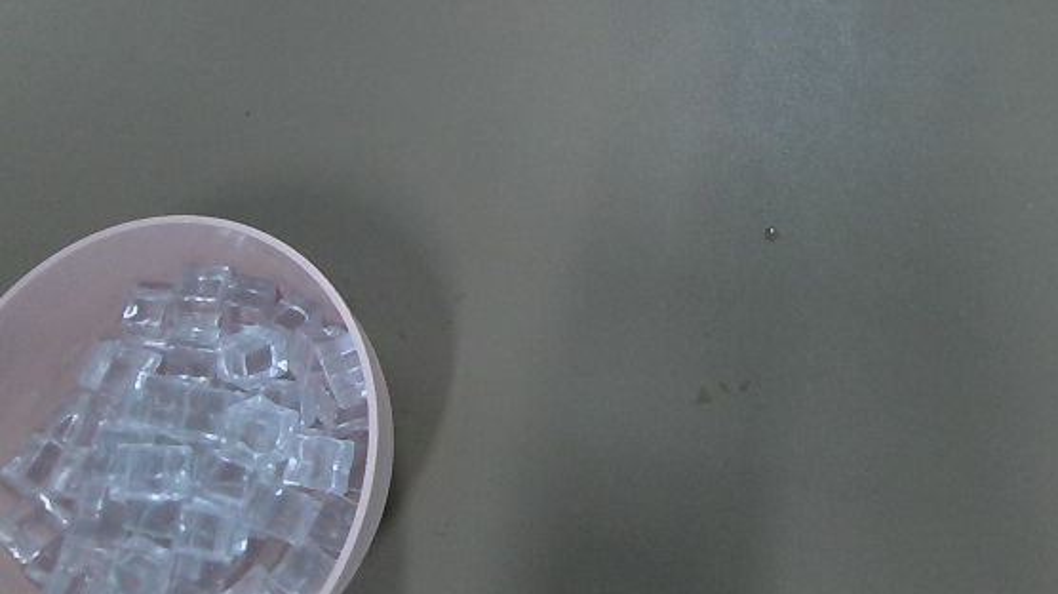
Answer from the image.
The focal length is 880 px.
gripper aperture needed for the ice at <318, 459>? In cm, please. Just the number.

2.6

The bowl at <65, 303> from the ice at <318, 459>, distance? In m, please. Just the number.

0.140

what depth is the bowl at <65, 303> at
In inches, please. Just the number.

15.7

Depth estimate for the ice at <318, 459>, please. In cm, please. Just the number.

37.9

